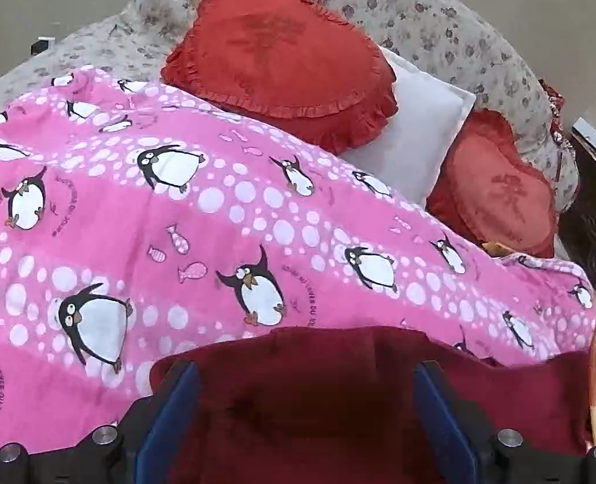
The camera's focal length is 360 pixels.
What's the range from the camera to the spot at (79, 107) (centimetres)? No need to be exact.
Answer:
35
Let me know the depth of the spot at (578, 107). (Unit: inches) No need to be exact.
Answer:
40
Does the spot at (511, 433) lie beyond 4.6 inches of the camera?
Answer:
No.
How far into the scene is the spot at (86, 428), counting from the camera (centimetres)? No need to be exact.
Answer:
16
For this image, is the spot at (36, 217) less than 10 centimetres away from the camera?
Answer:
No.
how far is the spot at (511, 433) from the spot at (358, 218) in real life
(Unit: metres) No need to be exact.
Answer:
0.29
